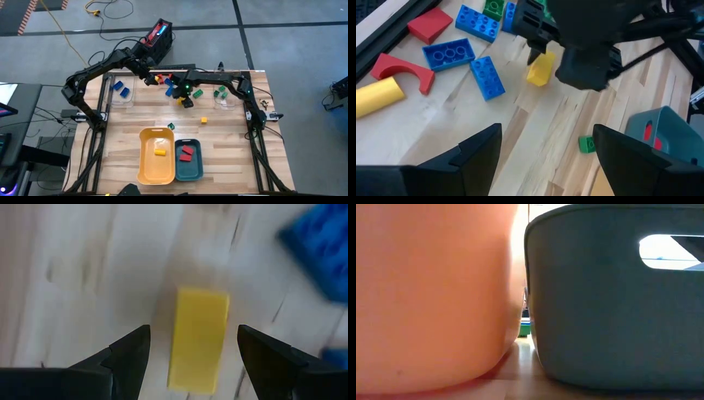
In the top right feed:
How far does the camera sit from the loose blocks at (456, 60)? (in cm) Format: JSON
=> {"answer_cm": 26.3}
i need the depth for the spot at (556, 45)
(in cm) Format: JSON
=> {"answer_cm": 37.0}
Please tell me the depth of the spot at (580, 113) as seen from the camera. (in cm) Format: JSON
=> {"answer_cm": 37.4}
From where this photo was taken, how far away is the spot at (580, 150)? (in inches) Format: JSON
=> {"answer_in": 14.2}
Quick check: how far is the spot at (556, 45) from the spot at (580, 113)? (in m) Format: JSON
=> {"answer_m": 0.153}
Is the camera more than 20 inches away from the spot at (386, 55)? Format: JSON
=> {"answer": false}
